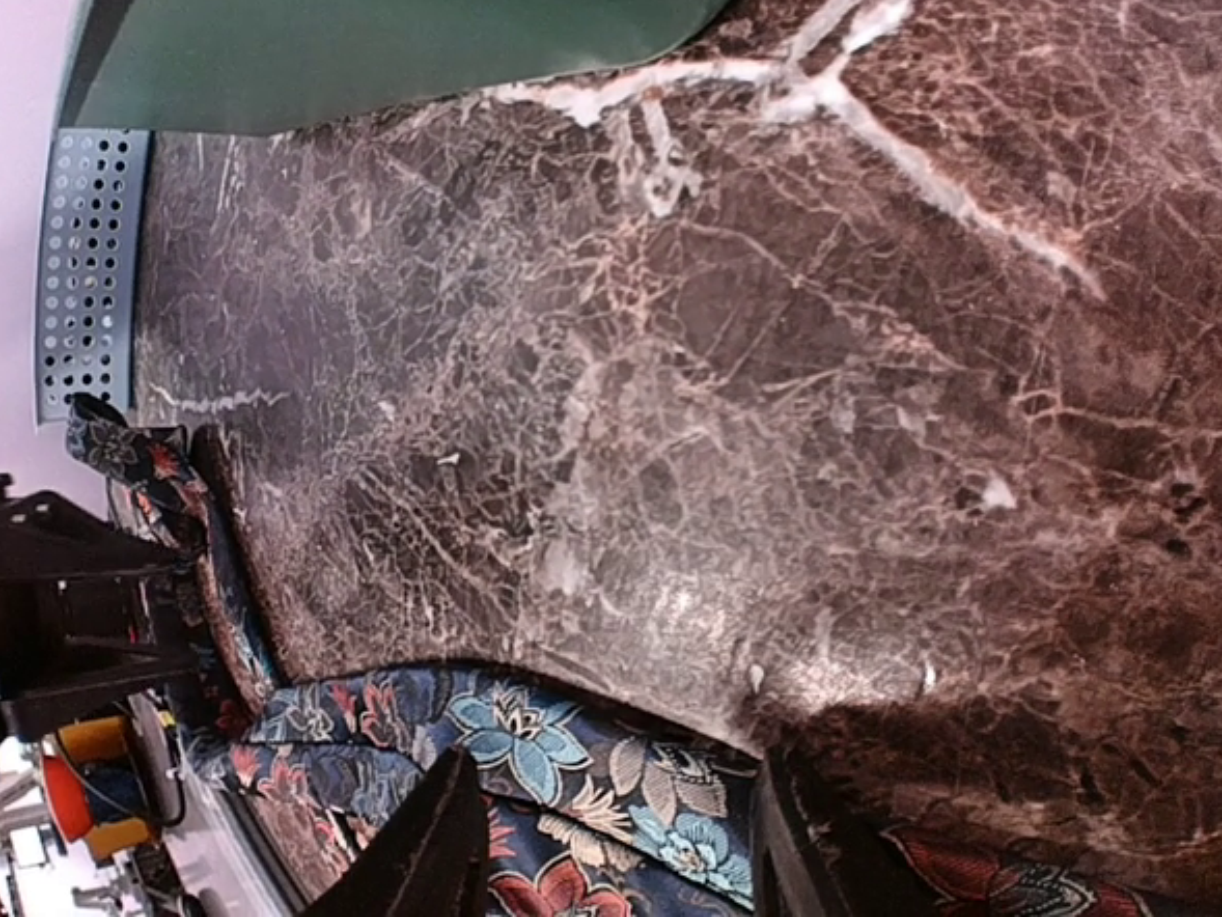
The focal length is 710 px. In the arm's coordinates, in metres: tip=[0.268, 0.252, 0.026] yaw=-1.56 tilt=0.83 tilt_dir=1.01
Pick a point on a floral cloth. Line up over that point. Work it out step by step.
Floral cloth: pixel (621, 812)
Spot straight below the gripper: (688, 742)
Gap right in the picture ≈ -0.012 m
Gap up in the picture ≈ -0.018 m
Picture right, in the arm's axes = (cos(yaw), sin(yaw)) = (cos(-1.56), sin(-1.56)) = (0.011, -1.000)
Picture up, in the arm's axes = (-sin(yaw), cos(yaw)) = (1.000, 0.011)
Move = gap right × picture right + gap up × picture up = -0.012 × (0.011, -1.000) + (-0.018) × (1.000, 0.011) = (-0.018, 0.012) m
New position = tip + move = (0.268, 0.252) + (-0.018, 0.012) = (0.250, 0.264) m
Distance to move = √((-0.018)² + 0.012²) = 0.022 m
Lined up before moving (within 0.02 m)? 0.022 ≥ 0.02, so no
